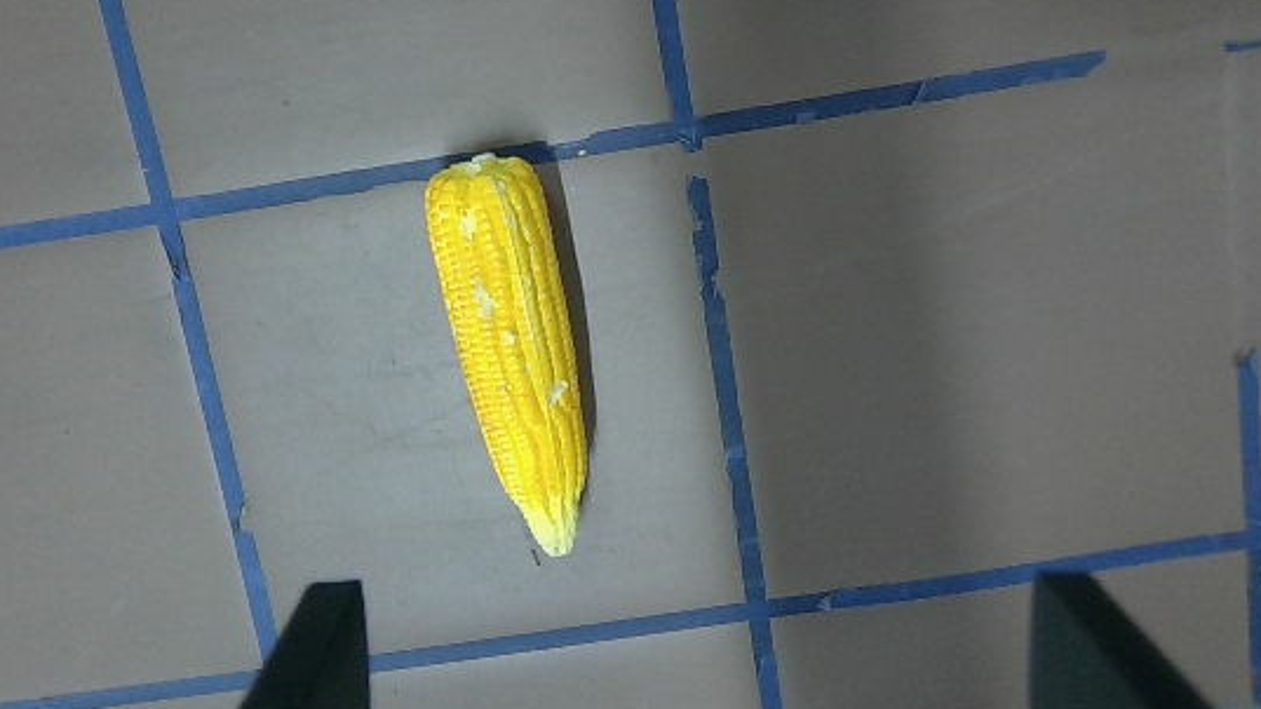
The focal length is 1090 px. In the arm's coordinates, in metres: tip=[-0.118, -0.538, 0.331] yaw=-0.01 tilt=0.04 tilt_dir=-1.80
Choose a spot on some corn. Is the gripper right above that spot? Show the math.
Corn: pixel (487, 207)
Going straight down, the gripper lands at: (644, 227)
Offset right in the image ≈ -0.064 m
Offset up in the image ≈ 0.017 m
Image right, in the arm's axes = (cos(yaw), sin(yaw)) = (cos(-0.01), sin(-0.01)) = (1.000, -0.010)
Image up, in the arm's axes = (-sin(yaw), cos(yaw)) = (0.010, 1.000)
Move = offset right × image right + offset up × image up = -0.064 × (1.000, -0.010) + 0.017 × (0.010, 1.000) = (-0.064, 0.018) m
Target = tip + move = (-0.118, -0.538) + (-0.064, 0.018) = (-0.182, -0.520) m
Distance to move = √((-0.064)² + 0.018²) = 0.066 m
Lined up (within 0.02 m)? 0.066 ≥ 0.02, so no
